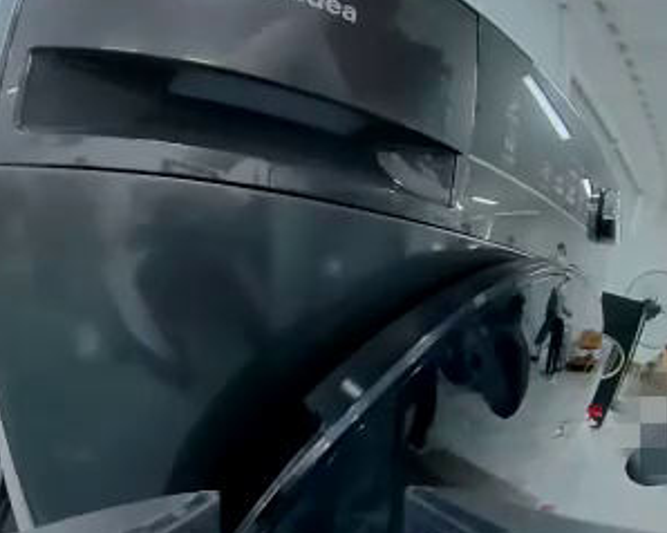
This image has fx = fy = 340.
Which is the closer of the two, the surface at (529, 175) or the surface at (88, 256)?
the surface at (88, 256)

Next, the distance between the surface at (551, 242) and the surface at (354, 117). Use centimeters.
approximately 18.4 centimeters

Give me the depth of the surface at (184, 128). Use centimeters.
approximately 11.5 centimeters

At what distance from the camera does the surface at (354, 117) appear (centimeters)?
approximately 14.3 centimeters

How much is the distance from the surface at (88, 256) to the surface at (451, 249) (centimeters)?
approximately 16.2 centimeters

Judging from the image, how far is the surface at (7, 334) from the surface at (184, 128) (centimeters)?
approximately 9.5 centimeters

